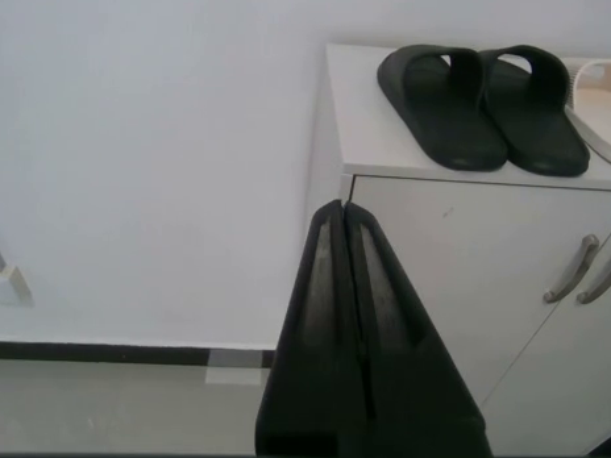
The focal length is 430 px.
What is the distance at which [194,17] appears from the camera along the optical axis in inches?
21.31

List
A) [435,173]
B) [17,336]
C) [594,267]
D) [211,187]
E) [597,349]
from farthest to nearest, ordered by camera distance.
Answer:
1. [17,336]
2. [211,187]
3. [597,349]
4. [594,267]
5. [435,173]

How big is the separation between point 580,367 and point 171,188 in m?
0.645

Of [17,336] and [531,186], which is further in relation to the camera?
[17,336]

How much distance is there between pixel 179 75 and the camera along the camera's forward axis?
584 mm

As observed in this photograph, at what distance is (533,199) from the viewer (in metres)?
0.365

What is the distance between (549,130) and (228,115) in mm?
416

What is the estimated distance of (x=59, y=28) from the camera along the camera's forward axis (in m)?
0.543

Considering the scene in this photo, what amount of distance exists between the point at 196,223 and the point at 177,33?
0.308 m

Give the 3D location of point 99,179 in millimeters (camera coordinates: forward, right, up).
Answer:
(683, -328, 78)

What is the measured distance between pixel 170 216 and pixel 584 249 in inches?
23.45

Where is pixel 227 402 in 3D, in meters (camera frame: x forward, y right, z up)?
(0.964, -0.179, -0.390)

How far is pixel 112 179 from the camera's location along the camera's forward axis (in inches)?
26.92

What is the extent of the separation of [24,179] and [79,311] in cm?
32.4

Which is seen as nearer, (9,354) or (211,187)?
(211,187)

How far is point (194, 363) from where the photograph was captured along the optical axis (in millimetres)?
1009

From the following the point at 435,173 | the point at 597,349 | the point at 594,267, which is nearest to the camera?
the point at 435,173

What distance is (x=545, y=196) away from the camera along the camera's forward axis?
0.364 metres

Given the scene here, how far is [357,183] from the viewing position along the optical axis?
341mm

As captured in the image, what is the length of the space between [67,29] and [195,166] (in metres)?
0.239

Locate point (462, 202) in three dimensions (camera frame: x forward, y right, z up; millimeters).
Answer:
(360, 131, 23)

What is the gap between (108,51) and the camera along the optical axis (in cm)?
56.3

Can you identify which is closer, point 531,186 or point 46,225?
point 531,186
